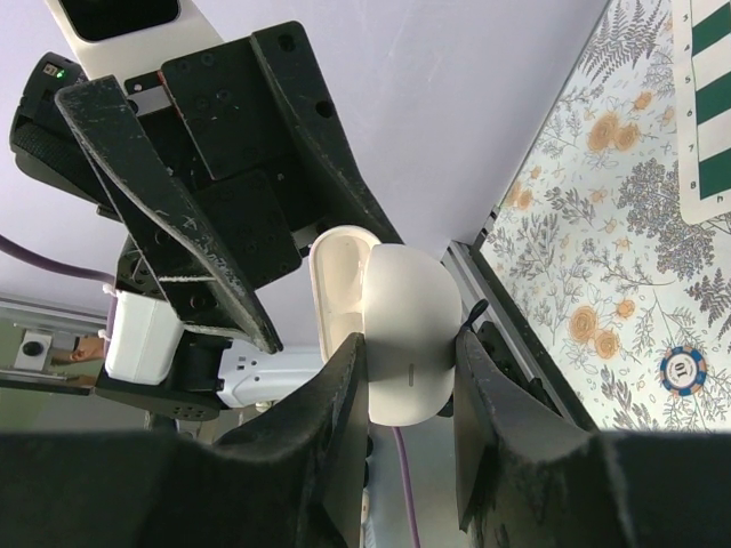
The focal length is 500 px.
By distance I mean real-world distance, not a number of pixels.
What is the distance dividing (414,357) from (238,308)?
0.068m

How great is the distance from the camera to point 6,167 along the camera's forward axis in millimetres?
688

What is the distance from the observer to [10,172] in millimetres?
692

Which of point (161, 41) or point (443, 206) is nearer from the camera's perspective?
point (161, 41)

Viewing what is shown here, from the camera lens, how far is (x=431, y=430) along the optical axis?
29.25 inches

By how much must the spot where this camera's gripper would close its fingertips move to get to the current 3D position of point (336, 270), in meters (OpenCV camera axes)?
(-0.022, -0.021, 0.001)

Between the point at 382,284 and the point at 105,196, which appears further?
the point at 105,196

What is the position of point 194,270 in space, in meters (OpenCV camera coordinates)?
(-0.067, -0.001, 0.203)

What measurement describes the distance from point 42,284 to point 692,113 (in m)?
0.877

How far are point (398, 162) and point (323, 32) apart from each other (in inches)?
8.05

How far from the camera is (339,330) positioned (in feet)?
0.522

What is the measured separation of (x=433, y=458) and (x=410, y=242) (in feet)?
1.130

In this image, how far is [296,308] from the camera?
2.822ft

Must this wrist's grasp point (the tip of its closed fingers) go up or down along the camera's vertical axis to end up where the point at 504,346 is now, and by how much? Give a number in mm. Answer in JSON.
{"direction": "down", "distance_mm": 70}

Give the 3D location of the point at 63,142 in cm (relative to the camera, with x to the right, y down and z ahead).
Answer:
(-14.8, -6.5, 25.9)

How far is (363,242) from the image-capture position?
0.144 metres

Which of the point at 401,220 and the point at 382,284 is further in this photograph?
the point at 401,220

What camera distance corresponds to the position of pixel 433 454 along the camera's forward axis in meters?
0.715

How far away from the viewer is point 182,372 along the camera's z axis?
0.523m

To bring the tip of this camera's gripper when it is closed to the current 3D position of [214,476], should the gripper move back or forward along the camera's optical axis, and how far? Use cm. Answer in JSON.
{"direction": "back", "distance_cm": 10.8}

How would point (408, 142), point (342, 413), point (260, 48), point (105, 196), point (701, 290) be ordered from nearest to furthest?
point (342, 413) → point (260, 48) → point (105, 196) → point (701, 290) → point (408, 142)

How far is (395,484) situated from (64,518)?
0.854 metres

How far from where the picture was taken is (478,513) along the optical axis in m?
0.075

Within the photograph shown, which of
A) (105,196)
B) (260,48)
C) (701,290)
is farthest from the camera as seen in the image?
(701,290)

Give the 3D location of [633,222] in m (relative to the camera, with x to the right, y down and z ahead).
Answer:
(0.262, -0.051, 0.459)

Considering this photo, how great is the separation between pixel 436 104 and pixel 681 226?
402mm

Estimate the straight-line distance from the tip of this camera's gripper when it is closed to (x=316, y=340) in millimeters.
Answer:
767
